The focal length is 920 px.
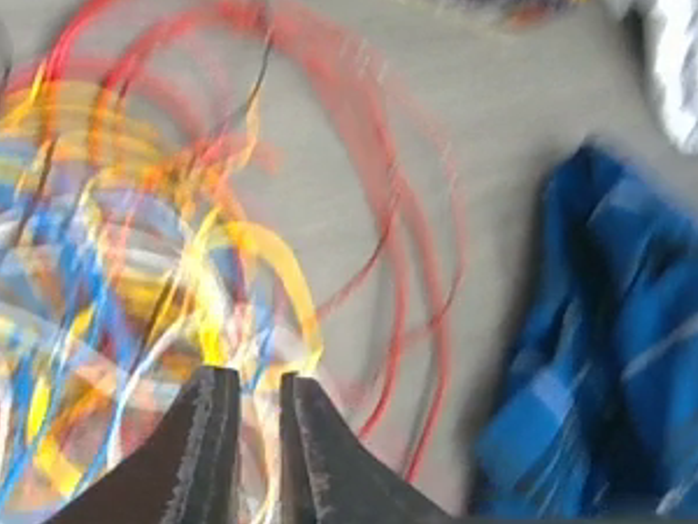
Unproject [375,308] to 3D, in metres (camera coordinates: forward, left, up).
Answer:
(0.428, -0.012, -0.022)

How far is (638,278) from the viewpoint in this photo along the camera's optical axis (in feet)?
1.460

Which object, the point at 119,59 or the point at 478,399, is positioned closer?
the point at 119,59

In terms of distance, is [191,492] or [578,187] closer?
[191,492]

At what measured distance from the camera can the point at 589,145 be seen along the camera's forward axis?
49.9cm

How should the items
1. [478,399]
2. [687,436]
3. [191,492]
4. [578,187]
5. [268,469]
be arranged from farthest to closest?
[578,187]
[478,399]
[687,436]
[268,469]
[191,492]

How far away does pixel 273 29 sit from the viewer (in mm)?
414

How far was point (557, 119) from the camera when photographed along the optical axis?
1.743 feet

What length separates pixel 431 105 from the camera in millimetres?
470

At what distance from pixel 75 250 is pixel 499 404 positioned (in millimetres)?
222

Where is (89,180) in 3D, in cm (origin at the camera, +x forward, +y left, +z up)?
(34.2, 9.9, 3.1)

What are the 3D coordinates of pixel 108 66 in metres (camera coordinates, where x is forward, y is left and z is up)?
(0.359, 0.096, 0.078)

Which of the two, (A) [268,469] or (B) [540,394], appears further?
(B) [540,394]

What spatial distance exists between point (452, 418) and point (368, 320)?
68mm

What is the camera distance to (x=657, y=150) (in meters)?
0.588

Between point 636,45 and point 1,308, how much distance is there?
0.436m

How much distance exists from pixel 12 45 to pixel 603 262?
0.957 ft

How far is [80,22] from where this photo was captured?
0.350 meters

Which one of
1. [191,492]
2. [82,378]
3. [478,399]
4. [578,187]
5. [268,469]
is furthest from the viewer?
[578,187]

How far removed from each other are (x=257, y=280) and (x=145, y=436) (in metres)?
0.281

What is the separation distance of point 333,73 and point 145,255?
140 millimetres

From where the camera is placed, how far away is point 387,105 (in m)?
0.451

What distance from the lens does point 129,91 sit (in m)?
0.363
